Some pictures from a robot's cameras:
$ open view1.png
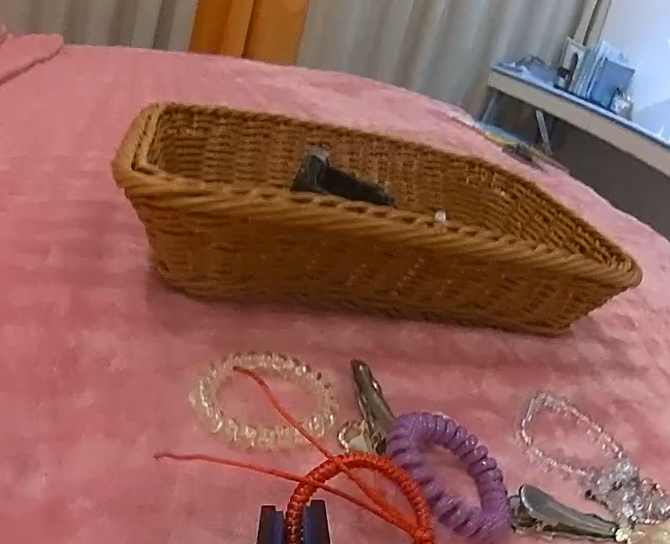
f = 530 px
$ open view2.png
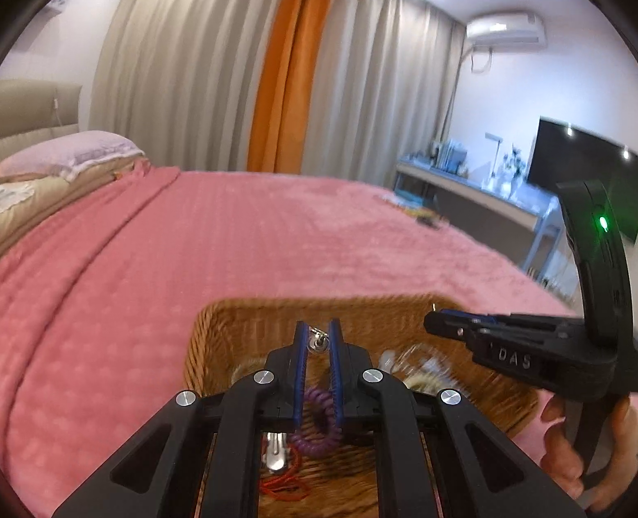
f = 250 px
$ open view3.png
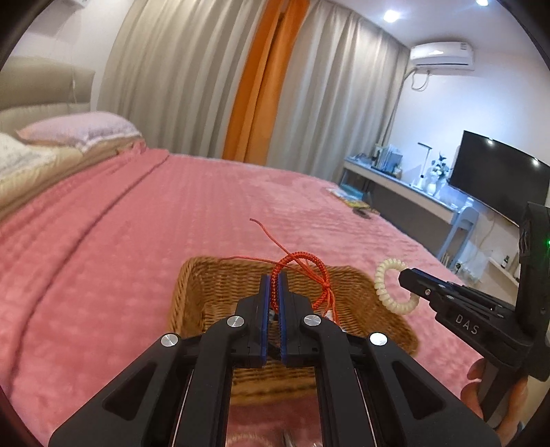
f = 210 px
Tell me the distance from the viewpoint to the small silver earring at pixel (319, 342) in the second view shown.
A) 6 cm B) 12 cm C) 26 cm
B) 12 cm
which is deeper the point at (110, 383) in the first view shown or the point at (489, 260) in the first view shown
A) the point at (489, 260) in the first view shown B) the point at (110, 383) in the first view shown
A) the point at (489, 260) in the first view shown
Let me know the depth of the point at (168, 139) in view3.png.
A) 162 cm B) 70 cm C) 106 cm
A) 162 cm
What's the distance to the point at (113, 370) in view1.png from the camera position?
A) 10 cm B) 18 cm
B) 18 cm
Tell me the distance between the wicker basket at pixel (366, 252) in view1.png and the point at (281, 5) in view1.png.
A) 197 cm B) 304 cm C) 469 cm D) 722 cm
A) 197 cm
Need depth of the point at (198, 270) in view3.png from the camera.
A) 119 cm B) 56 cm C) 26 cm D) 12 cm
C) 26 cm
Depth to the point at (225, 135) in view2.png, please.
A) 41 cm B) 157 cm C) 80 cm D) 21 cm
B) 157 cm
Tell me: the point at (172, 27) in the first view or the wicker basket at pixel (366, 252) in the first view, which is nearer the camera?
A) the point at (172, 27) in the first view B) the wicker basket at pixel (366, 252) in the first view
B) the wicker basket at pixel (366, 252) in the first view
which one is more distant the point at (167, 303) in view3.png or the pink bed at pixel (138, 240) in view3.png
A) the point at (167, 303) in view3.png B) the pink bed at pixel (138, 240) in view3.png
B) the pink bed at pixel (138, 240) in view3.png
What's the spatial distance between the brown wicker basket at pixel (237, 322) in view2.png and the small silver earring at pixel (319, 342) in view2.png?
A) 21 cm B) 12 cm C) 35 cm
B) 12 cm
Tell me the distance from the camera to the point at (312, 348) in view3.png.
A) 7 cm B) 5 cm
A) 7 cm
